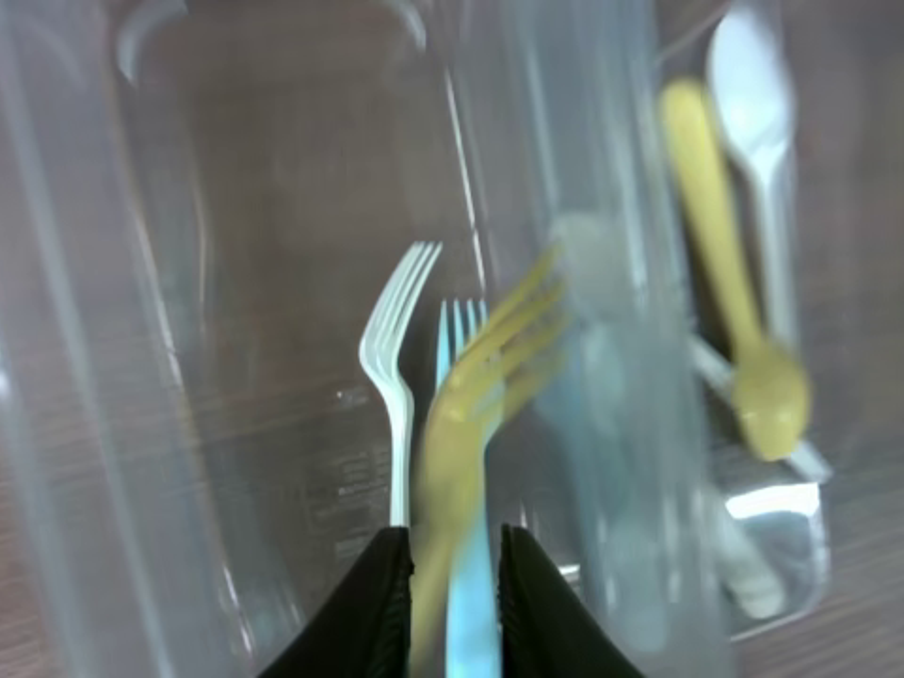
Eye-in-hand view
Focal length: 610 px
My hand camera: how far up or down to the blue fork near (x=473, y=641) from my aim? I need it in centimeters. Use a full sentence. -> In the gripper's own frame, the blue fork near (x=473, y=641)'s up/down displacement from the approach line is 13.0 centimetres down.
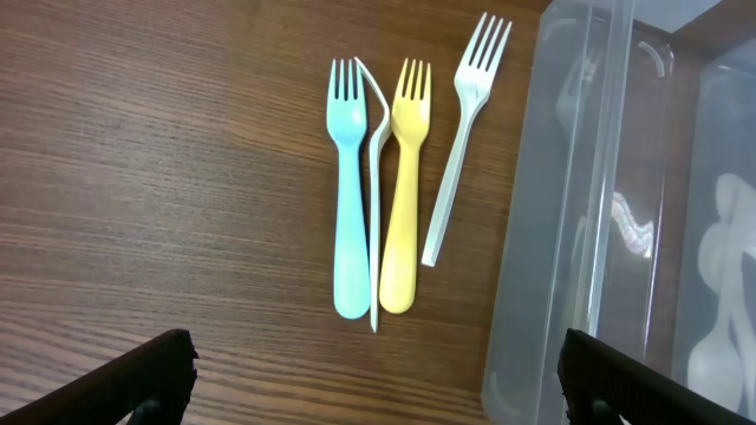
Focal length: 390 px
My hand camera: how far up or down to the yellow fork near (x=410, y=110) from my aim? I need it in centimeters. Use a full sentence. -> In the gripper's own frame, the yellow fork near (x=410, y=110)'s up/down displacement from the approach line is 2.3 centimetres up.
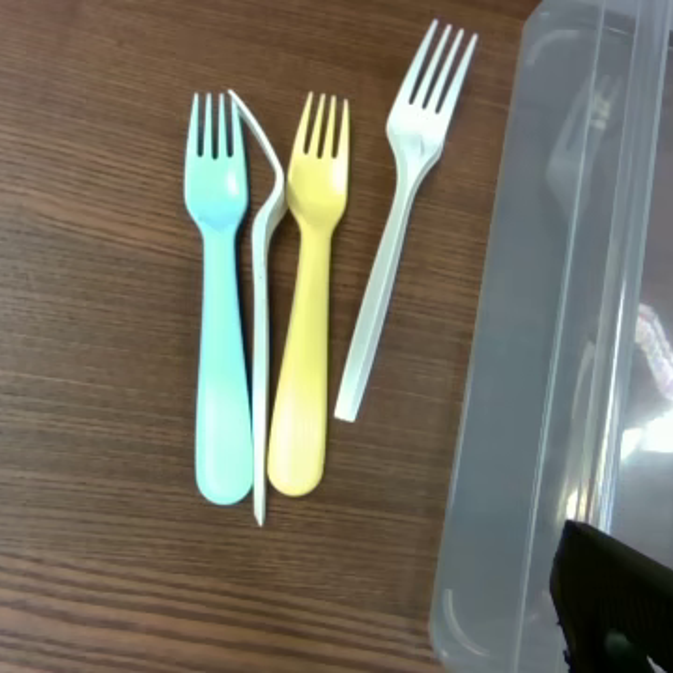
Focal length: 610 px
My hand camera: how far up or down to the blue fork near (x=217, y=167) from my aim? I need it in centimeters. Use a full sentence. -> In the gripper's own frame, the blue fork near (x=217, y=167)'s up/down displacement from the approach line is 2.7 centimetres up.
